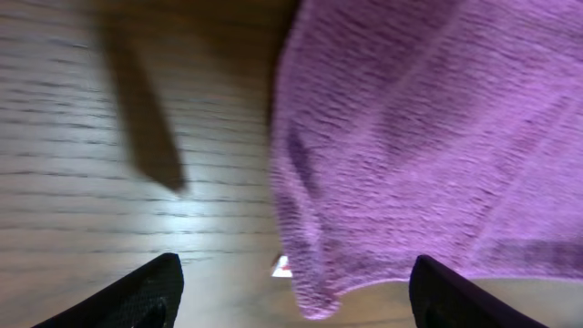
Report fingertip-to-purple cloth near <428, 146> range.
78 mm

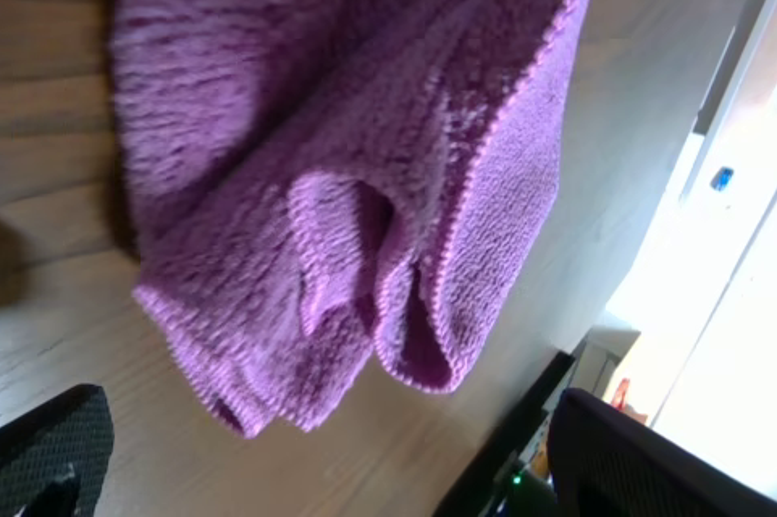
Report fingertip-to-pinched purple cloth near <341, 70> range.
74 mm

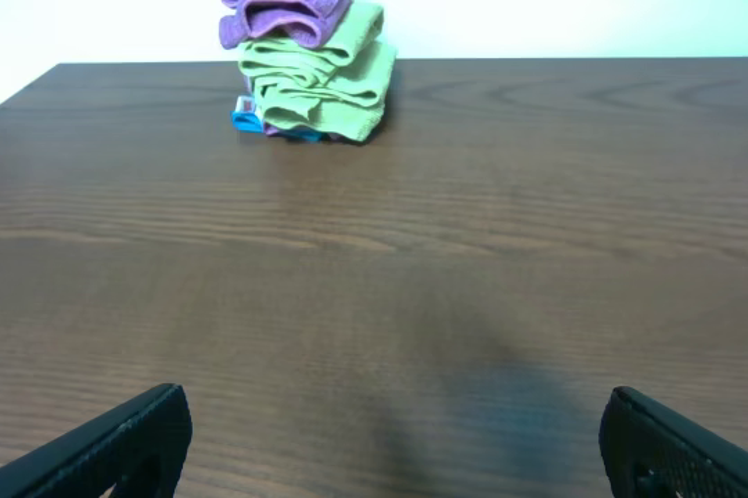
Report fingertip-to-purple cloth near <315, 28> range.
370 mm

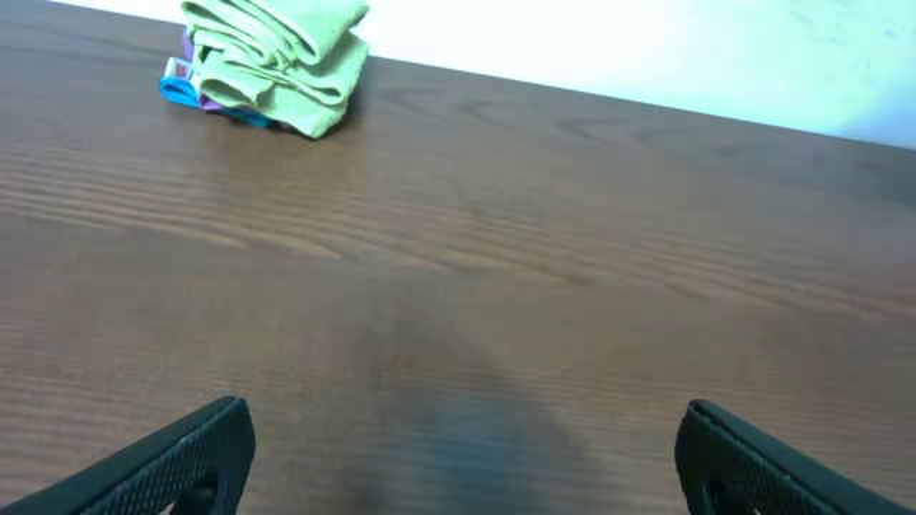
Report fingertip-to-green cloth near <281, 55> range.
358 mm

